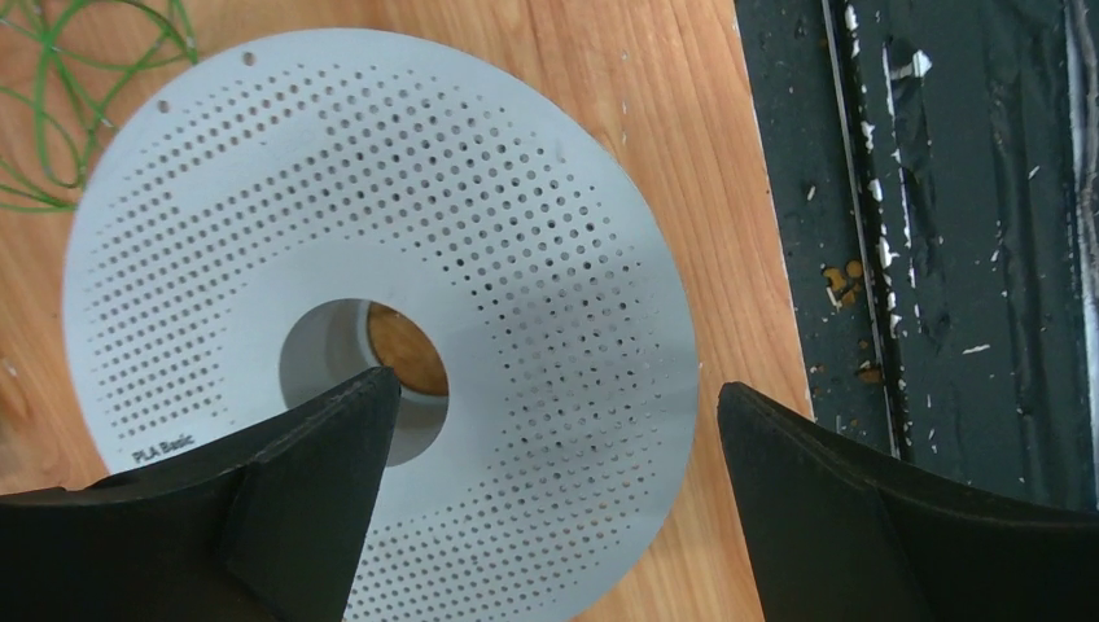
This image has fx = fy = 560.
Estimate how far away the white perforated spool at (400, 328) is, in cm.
16.1
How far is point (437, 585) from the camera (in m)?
0.181
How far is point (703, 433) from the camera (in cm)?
22.9
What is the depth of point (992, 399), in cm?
21.1
